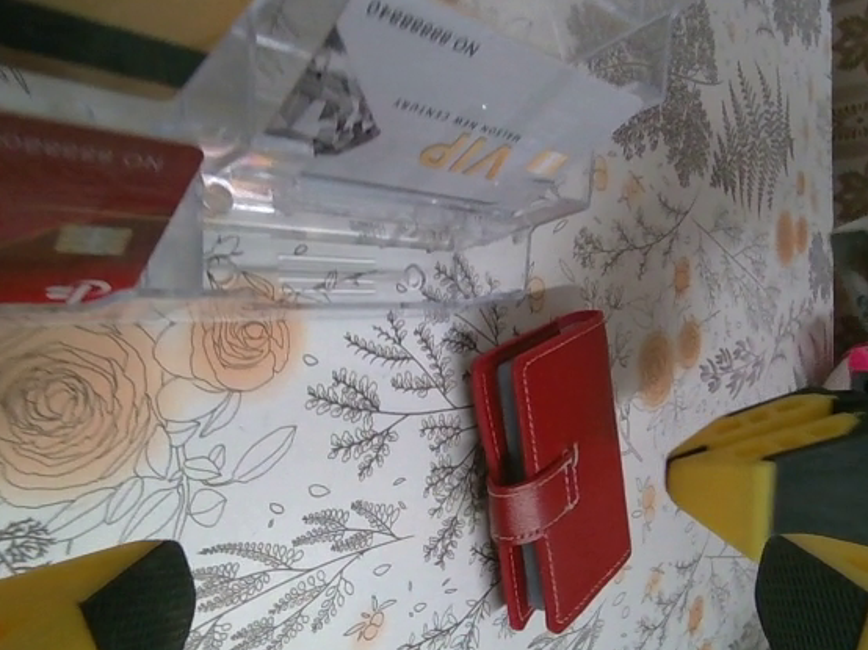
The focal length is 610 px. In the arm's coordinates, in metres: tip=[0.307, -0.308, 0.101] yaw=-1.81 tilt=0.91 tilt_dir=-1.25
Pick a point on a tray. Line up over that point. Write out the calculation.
Tray: pixel (270, 256)
Where the gripper would land: (225, 479)
Gap right in the picture ≈ 0.012 m
Gap up in the picture ≈ 0.055 m
Picture right, in the arm's axes = (cos(yaw), sin(yaw)) = (cos(-1.81), sin(-1.81)) = (-0.237, -0.972)
Picture up, in the arm's axes = (-sin(yaw), cos(yaw)) = (0.972, -0.237)
Move = gap right × picture right + gap up × picture up = 0.012 × (-0.237, -0.972) + 0.055 × (0.972, -0.237) = (0.051, -0.025) m
New position = tip + move = (0.307, -0.308) + (0.051, -0.025) = (0.358, -0.333) m
Distance to move = √(0.051² + (-0.025)²) = 0.057 m
Lined up before moving (within 0.02 m)? 0.057 ≥ 0.02, so no
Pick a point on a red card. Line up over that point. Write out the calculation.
Red card: pixel (50, 202)
Where the gripper would land: (225, 479)
Gap right in the picture ≈ -0.044 m
Gap up in the picture ≈ 0.056 m
Picture right, in the arm's axes = (cos(yaw), sin(yaw)) = (cos(-1.81), sin(-1.81)) = (-0.237, -0.972)
Picture up, in the arm's axes = (-sin(yaw), cos(yaw)) = (0.972, -0.237)
Move = gap right × picture right + gap up × picture up = -0.044 × (-0.237, -0.972) + 0.056 × (0.972, -0.237) = (0.065, 0.029) m
New position = tip + move = (0.307, -0.308) + (0.065, 0.029) = (0.372, -0.279) m
Distance to move = √(0.065² + 0.029²) = 0.071 m
Lined up before moving (within 0.02 m)? 0.071 ≥ 0.02, so no
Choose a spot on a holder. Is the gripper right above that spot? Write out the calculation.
Holder: pixel (552, 467)
Where the gripper would land: (225, 479)
Gap right in the picture ≈ 0.103 m
Gap up in the picture ≈ -0.011 m
Picture right, in the arm's axes = (cos(yaw), sin(yaw)) = (cos(-1.81), sin(-1.81)) = (-0.237, -0.972)
Picture up, in the arm's axes = (-sin(yaw), cos(yaw)) = (0.972, -0.237)
Move = gap right × picture right + gap up × picture up = 0.103 × (-0.237, -0.972) + (-0.011) × (0.972, -0.237) = (-0.035, -0.098) m
New position = tip + move = (0.307, -0.308) + (-0.035, -0.098) = (0.272, -0.406) m
Distance to move = √((-0.035)² + (-0.098)²) = 0.104 m
Lined up (within 0.02 m)? 0.104 ≥ 0.02, so no
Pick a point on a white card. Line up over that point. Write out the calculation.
White card: pixel (444, 140)
Where the gripper would land: (225, 479)
Gap right in the picture ≈ 0.027 m
Gap up in the picture ≈ 0.078 m
Picture right, in the arm's axes = (cos(yaw), sin(yaw)) = (cos(-1.81), sin(-1.81)) = (-0.237, -0.972)
Picture up, in the arm's axes = (-sin(yaw), cos(yaw)) = (0.972, -0.237)
Move = gap right × picture right + gap up × picture up = 0.027 × (-0.237, -0.972) + 0.078 × (0.972, -0.237) = (0.069, -0.045) m
New position = tip + move = (0.307, -0.308) + (0.069, -0.045) = (0.376, -0.353) m
Distance to move = √(0.069² + (-0.045)²) = 0.082 m
Lined up before moving (within 0.02 m)? 0.082 ≥ 0.02, so no
